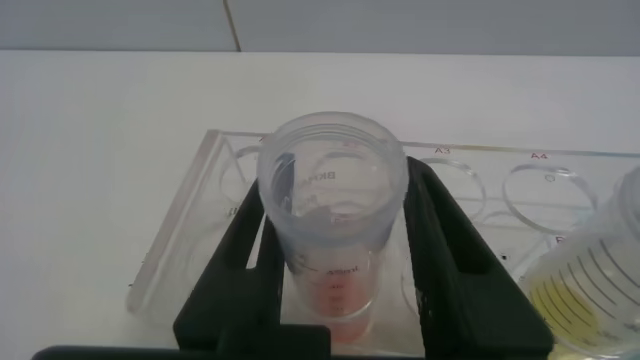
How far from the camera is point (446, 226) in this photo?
0.087m

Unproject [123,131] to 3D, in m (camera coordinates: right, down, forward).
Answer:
(-0.147, -0.040, 0.244)

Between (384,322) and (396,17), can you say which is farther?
(396,17)

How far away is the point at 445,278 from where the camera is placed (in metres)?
0.073

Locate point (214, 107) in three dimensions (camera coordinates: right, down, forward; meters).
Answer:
(-0.080, -0.059, 0.251)

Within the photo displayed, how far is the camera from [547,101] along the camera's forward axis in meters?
0.230

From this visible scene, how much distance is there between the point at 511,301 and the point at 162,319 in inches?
6.23

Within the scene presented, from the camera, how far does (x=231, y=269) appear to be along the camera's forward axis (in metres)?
0.078

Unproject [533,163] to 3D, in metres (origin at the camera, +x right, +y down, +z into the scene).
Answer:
(0.134, -0.013, 0.201)

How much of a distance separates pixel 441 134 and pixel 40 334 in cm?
25.6

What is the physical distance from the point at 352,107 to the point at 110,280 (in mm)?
188

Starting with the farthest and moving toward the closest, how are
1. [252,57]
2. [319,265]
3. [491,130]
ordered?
[252,57]
[491,130]
[319,265]

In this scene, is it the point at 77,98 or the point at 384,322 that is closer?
the point at 384,322

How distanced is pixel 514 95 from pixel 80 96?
348 millimetres

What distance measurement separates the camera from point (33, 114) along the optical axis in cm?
26.5

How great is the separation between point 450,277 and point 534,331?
0.058 ft

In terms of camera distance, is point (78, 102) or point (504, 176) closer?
point (504, 176)

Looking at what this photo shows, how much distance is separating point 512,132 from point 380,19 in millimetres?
140

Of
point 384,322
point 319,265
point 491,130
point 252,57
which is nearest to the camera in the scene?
point 319,265

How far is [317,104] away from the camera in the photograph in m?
0.245

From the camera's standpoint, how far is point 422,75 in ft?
0.841

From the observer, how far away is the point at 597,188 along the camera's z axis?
18.7cm

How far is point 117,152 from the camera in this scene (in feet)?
0.762
